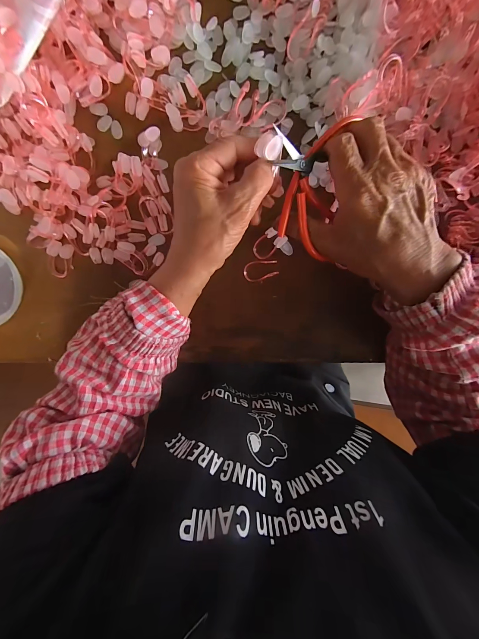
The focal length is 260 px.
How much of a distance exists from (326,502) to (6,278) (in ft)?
1.170

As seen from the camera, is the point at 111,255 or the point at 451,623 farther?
the point at 111,255

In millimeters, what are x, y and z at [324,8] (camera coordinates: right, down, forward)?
(79, -291, 248)

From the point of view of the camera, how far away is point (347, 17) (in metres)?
0.247

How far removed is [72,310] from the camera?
11.64 inches

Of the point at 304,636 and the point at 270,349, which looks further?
the point at 270,349

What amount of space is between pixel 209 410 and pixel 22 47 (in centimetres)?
35.3

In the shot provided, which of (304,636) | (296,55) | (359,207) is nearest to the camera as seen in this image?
(304,636)

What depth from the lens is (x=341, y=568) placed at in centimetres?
14.9

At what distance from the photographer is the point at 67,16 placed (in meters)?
0.239

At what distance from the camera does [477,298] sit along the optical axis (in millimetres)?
200

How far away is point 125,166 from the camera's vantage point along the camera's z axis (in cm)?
25.7

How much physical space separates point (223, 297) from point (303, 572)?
22.3cm

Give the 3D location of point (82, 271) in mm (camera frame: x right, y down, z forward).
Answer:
(-172, -52, 289)

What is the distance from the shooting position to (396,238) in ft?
0.653

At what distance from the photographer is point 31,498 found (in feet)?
0.590

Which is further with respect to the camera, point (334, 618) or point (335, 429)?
point (335, 429)

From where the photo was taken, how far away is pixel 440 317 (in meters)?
0.206

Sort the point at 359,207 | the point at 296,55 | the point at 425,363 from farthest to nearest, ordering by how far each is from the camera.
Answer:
the point at 296,55 > the point at 425,363 > the point at 359,207

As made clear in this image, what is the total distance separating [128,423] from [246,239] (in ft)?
0.700

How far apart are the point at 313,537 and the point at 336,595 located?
27 millimetres

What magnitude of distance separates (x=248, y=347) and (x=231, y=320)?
3.7 cm

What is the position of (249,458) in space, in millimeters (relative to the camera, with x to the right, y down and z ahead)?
(8, 109, 208)
